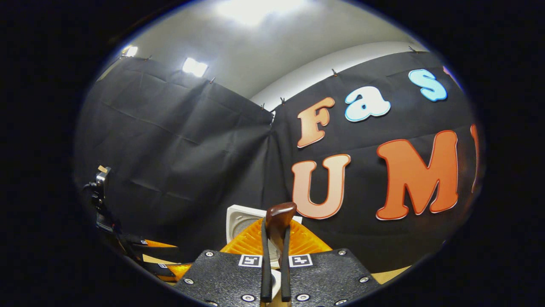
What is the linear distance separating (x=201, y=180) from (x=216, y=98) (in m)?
0.756

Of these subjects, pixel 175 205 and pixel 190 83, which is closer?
pixel 175 205

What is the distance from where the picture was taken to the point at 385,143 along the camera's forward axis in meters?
0.346

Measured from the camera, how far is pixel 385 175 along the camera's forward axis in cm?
32.2

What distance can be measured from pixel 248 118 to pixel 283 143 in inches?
17.90

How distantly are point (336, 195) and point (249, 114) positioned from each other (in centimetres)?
100.9

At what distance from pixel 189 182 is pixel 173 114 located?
55.7 cm

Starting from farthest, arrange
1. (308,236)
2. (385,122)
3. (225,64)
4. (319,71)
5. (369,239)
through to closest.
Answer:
(225,64) > (319,71) > (385,122) > (369,239) > (308,236)

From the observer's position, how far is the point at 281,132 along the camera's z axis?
96.8 centimetres

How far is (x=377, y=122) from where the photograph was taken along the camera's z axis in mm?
401

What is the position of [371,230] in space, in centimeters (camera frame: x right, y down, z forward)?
(31.6, 26.6, 29.2)

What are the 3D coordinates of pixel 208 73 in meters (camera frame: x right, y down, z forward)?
(-0.965, -1.415, 1.507)

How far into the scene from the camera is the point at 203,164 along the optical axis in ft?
2.786

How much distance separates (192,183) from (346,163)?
0.923 meters

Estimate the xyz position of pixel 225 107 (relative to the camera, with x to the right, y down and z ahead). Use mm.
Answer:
(-404, -468, 1021)

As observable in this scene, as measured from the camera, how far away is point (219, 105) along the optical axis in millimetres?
995

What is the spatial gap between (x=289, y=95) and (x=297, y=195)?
3.221 feet

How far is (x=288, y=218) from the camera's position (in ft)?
0.353

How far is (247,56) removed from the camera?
1305mm

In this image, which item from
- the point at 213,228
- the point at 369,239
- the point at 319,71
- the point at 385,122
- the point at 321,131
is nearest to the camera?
the point at 369,239

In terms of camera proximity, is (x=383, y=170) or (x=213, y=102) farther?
(x=213, y=102)

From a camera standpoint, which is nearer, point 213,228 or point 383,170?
point 383,170

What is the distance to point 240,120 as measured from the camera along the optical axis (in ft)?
3.558
